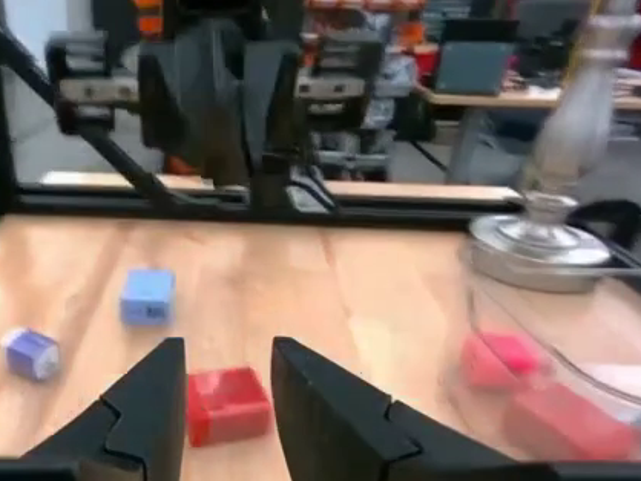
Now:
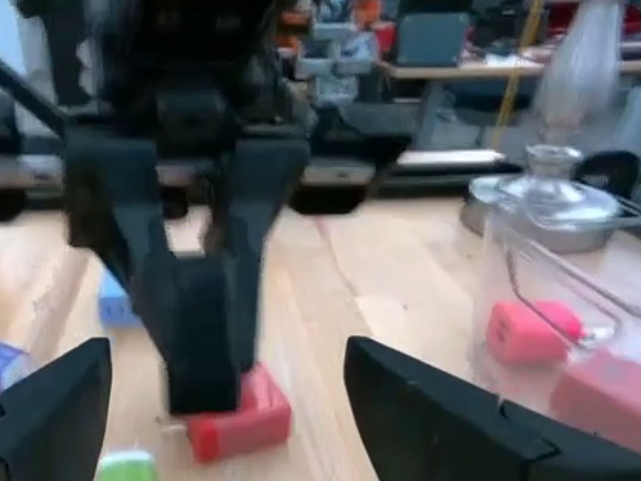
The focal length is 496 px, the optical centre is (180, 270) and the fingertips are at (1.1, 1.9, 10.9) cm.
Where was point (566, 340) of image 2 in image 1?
[508, 371]
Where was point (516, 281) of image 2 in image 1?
[475, 315]
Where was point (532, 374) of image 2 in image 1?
[490, 399]
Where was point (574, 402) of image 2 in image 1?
[519, 424]
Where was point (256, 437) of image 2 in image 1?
[238, 428]
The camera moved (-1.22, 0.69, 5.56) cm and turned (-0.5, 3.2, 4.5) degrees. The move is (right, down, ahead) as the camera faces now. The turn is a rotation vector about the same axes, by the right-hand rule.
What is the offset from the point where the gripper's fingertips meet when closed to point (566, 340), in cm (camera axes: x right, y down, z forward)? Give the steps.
Match in image 1: (508, 371)
Lens distortion: small
With the camera's turn undone = (508, 371) rotated by (0.5, -3.2, -4.5) degrees = (476, 339)
Disparity in x = 476 - 566 = -90 px
Pixels from centre = 476 - 180 = 296 px
Depth = (focal length * move right - pixels from centre * move ahead) / disparity = (496 * (-1.22) - 296 * 5.56) / (-90) = (-605.12 - 1645.76) / (-90) = -2250.88 / (-90) = 25.0 cm
Right of the camera ~ 19.7 cm
Down from the camera ~ 3.6 cm
From the fingertips = (right, down, depth) - fingertips = (19.7, 3.6, 25.0) - (1.1, 1.9, 10.9) = (18.6, 1.7, 14.1) cm
Would closing now pinch that exact spot? no
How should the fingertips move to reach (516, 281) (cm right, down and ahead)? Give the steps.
Match in image 1: (475, 315)
Lens distortion: small
With the camera's turn undone = (475, 315) rotated by (0.5, -3.2, -4.5) degrees = (441, 288)
Disparity in x = 441 - 516 = -75 px
Pixels from centre = 441 - 180 = 261 px
Depth = (focal length * move right - pixels from centre * move ahead) / disparity = (496 * (-1.22) - 261 * 5.56) / (-75) = (-605.12 - 1451.16) / (-75) = -2056.28 / (-75) = 27.4 cm
Right of the camera ~ 18.8 cm
Down from the camera ~ 0.6 cm
From the fingertips = (right, down, depth) - fingertips = (18.8, 0.6, 27.4) - (1.1, 1.9, 10.9) = (17.7, -1.3, 16.5) cm
Would closing now pinch that exact spot? no
